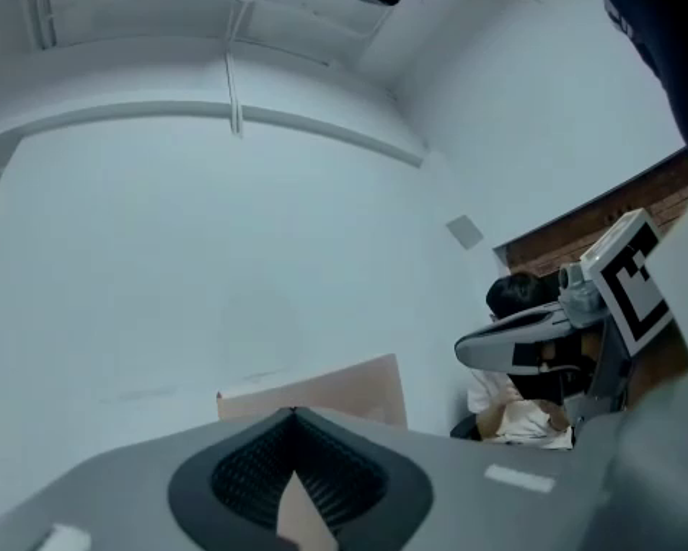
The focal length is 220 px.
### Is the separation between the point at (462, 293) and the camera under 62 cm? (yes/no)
no

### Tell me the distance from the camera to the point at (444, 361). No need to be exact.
95 cm

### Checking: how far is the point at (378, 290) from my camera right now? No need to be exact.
86 cm

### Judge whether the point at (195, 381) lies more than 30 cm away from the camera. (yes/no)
yes

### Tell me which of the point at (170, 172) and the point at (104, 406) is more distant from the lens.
the point at (170, 172)

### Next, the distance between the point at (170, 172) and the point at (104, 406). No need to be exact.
75 cm

